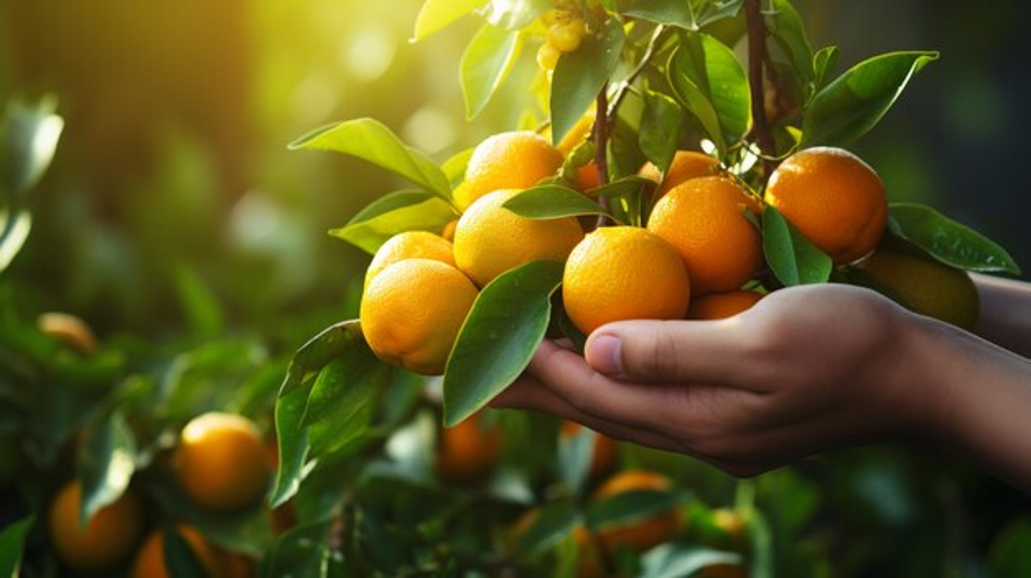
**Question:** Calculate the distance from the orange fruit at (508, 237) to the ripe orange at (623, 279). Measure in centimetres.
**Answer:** ~6.3 cm

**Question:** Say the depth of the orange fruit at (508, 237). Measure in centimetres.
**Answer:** ~82.4 cm

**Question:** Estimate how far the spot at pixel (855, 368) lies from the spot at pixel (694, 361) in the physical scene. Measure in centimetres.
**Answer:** ~7.4 cm

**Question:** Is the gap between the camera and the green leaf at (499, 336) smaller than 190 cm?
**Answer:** yes

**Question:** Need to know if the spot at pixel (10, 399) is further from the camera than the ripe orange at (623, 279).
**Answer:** yes

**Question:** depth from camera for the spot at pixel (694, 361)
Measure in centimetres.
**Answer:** ~79.1 cm

